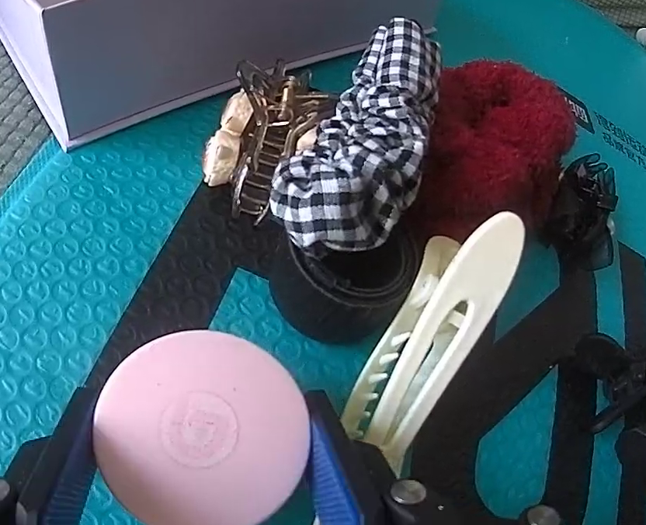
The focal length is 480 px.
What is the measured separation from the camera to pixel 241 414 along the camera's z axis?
0.337 feet

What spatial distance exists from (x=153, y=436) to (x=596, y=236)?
0.194m

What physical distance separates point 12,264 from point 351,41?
0.616ft

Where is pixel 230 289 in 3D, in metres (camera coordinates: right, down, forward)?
(-0.029, 0.008, 0.148)

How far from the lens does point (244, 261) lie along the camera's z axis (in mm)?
155

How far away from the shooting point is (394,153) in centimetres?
12.2

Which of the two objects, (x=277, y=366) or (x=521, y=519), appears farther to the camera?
(x=277, y=366)

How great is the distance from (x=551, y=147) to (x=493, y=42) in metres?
0.172

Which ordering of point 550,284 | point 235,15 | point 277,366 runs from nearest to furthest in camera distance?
point 277,366, point 235,15, point 550,284

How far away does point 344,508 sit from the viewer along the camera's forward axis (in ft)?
0.266

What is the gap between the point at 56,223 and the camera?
0.140m

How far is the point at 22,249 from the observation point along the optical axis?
0.431 ft

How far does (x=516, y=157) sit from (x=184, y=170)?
4.73 inches

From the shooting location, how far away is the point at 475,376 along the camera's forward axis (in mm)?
159

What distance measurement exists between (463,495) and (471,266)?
0.072m

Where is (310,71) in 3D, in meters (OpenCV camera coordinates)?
(-0.002, -0.091, 0.218)

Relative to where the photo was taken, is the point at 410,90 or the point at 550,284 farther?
the point at 550,284

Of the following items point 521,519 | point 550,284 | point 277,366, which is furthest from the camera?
point 550,284

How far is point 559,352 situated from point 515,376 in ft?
0.093

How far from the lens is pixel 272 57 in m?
0.197

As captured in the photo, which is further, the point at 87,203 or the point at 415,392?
the point at 87,203

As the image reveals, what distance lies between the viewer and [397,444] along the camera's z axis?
0.120m

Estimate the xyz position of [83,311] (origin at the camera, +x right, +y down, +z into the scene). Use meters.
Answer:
(-0.071, 0.015, 0.129)
